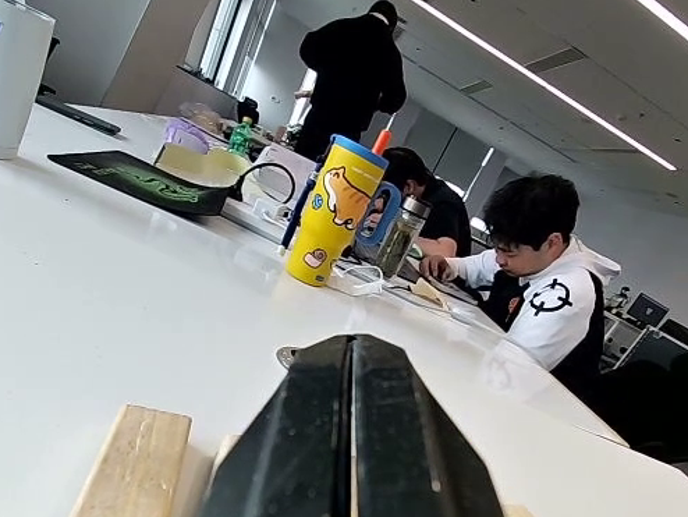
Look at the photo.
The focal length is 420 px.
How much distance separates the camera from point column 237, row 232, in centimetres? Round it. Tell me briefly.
The camera sees point column 237, row 232 at a depth of 72 centimetres.

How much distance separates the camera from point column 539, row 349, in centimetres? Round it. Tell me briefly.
The camera sees point column 539, row 349 at a depth of 98 centimetres.

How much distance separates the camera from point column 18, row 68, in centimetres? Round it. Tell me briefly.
The camera sees point column 18, row 68 at a depth of 50 centimetres.

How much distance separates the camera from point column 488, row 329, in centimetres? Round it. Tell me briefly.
The camera sees point column 488, row 329 at a depth of 95 centimetres.

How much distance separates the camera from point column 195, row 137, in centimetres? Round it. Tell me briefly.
The camera sees point column 195, row 137 at a depth of 118 centimetres.

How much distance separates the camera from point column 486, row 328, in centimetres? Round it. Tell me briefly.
The camera sees point column 486, row 328 at a depth of 95 centimetres.

